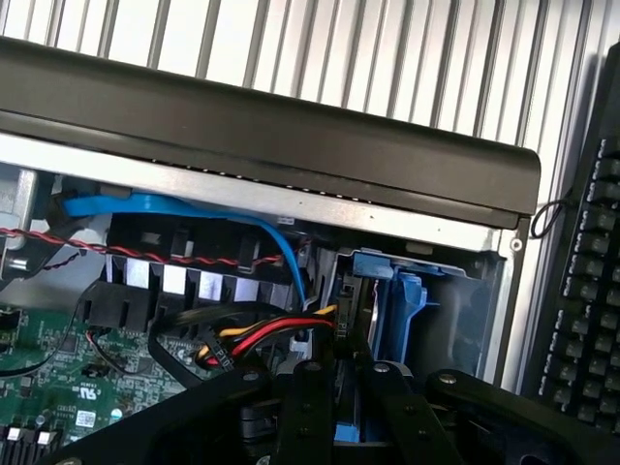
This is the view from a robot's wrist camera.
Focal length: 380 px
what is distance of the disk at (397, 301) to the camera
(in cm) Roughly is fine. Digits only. 20
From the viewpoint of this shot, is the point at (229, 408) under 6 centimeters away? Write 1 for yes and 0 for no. 0
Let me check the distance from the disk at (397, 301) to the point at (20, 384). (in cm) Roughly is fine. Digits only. 29
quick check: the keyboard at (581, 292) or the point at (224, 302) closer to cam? point at (224, 302)
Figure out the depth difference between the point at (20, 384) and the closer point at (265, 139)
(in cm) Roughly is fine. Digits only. 14
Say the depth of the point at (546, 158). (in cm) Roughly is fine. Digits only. 34
